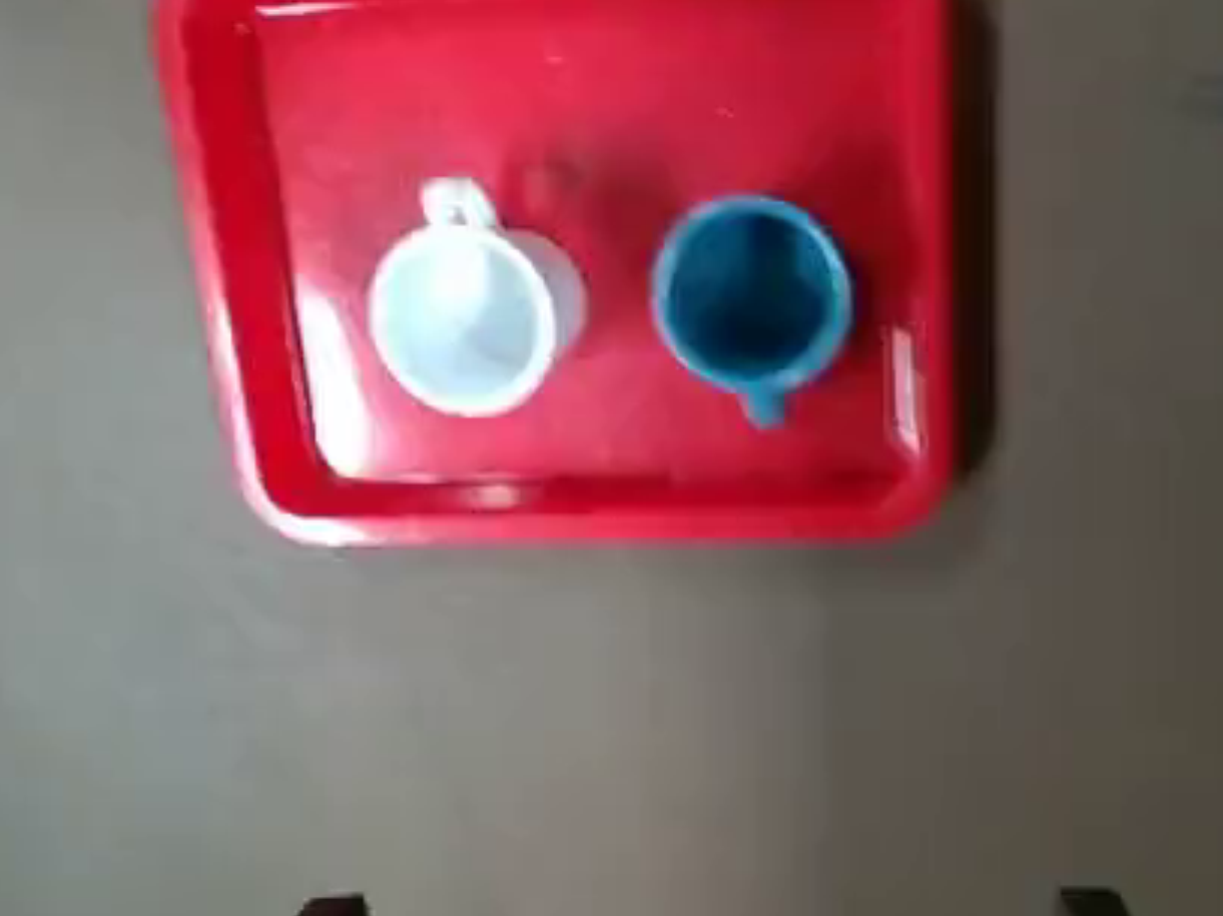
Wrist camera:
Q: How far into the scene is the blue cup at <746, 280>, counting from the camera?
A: 50.7 cm
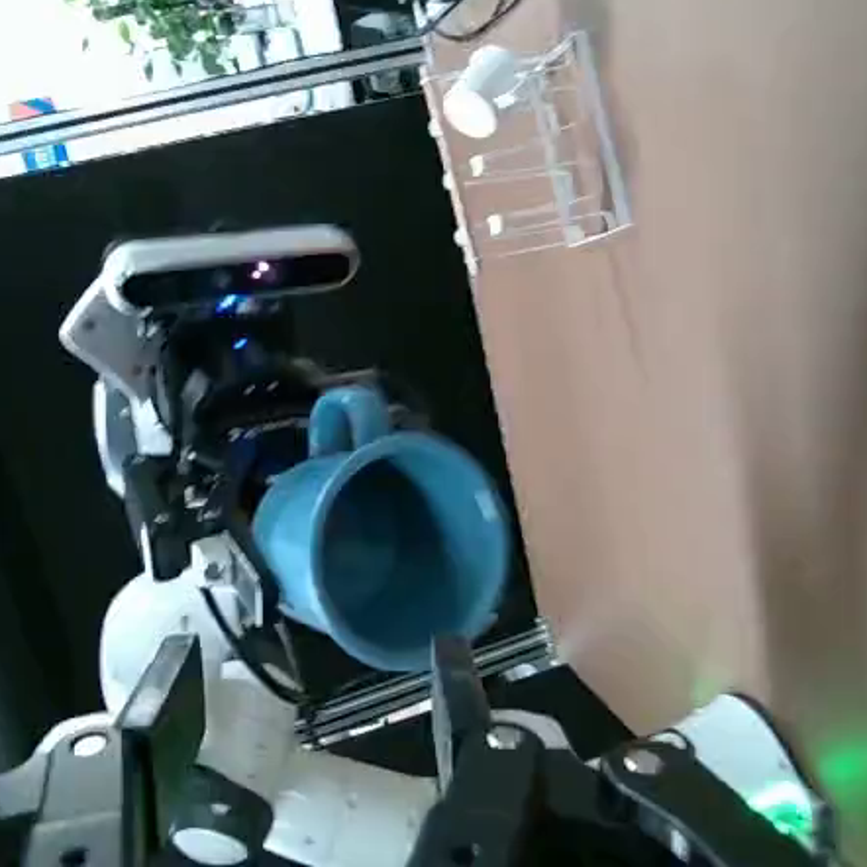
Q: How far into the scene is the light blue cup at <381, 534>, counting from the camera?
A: 31.4 cm
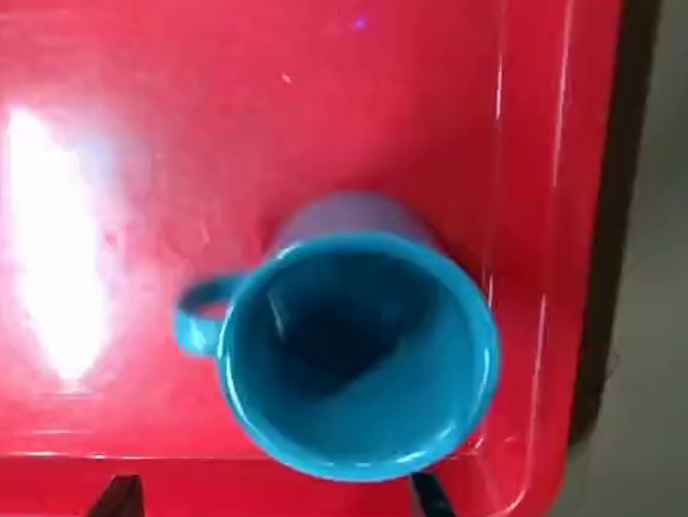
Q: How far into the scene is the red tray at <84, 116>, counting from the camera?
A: 20.5 cm
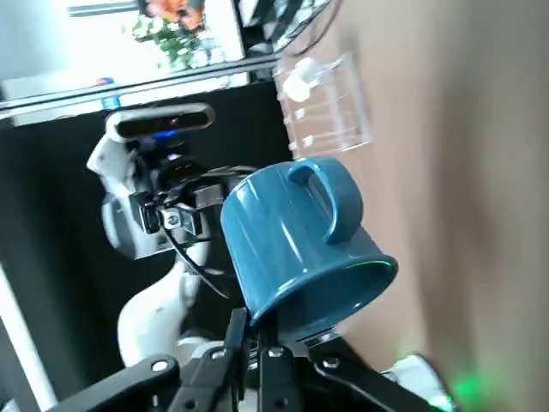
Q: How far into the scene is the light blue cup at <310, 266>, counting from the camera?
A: 13.1 cm
